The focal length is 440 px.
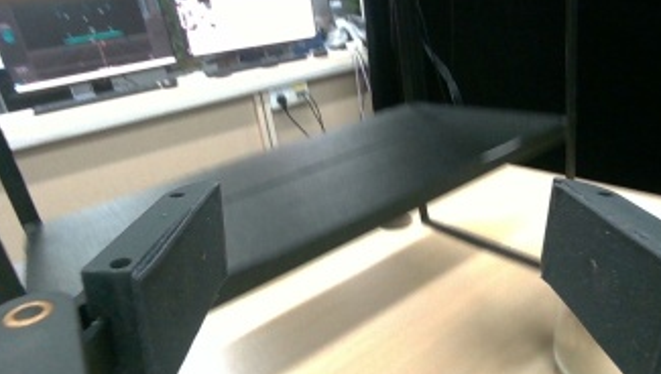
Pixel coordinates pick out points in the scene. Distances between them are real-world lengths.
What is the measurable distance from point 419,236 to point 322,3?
173.9cm

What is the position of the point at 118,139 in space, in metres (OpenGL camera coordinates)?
(-0.685, 0.156, -1.456)

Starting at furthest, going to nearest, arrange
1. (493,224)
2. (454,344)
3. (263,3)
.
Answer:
(263,3), (493,224), (454,344)

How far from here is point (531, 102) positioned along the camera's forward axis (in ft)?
3.873

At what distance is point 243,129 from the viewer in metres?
1.665

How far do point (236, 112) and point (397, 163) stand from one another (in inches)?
54.86

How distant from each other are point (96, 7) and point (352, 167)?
65.73 inches

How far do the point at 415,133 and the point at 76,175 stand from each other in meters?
1.346

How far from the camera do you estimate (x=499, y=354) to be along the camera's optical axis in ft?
1.076

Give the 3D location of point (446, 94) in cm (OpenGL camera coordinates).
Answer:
(38.7, 30.8, -144.8)

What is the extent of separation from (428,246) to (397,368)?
185 millimetres

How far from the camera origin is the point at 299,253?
0.230 m

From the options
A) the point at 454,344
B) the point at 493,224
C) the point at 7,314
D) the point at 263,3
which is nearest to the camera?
the point at 7,314

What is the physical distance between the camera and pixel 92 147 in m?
1.422

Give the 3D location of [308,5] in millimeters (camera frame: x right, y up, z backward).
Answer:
(-100, 820, -1970)

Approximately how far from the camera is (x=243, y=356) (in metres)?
0.379

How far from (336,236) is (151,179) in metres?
1.437

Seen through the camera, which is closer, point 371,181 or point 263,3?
point 371,181

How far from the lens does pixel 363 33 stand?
1902 millimetres

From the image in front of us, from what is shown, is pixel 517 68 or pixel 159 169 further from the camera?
pixel 159 169

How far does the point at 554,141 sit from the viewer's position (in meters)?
0.343

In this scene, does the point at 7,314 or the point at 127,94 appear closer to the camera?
the point at 7,314

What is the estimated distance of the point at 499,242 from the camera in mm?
477
